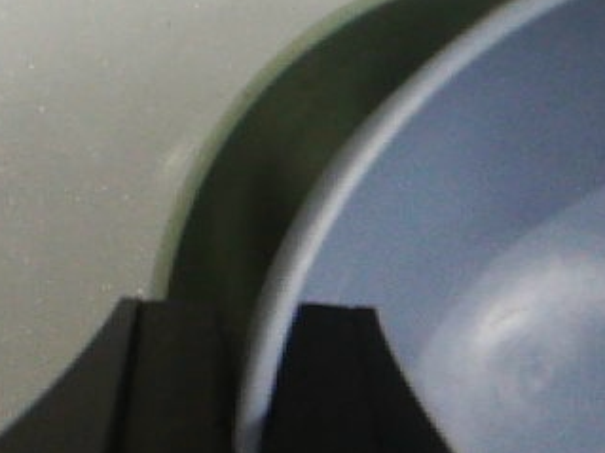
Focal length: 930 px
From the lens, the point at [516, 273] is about 16.5 centimeters away.
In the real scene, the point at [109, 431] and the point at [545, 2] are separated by 7.7 centimeters, point to point.
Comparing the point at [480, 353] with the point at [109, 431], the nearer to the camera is the point at [109, 431].
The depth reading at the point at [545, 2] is 12.0 centimeters.
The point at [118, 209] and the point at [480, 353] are 8.4 centimeters apart.
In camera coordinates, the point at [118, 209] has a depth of 20.3 centimeters.
